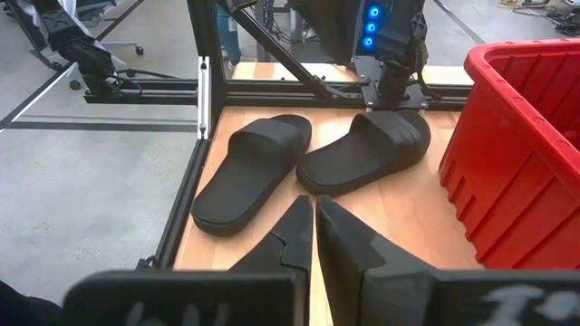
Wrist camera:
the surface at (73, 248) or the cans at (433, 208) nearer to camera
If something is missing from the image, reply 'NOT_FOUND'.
NOT_FOUND
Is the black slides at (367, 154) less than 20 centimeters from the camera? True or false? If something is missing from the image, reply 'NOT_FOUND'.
False
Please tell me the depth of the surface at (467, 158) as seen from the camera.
I'd estimate 39.6 centimeters.
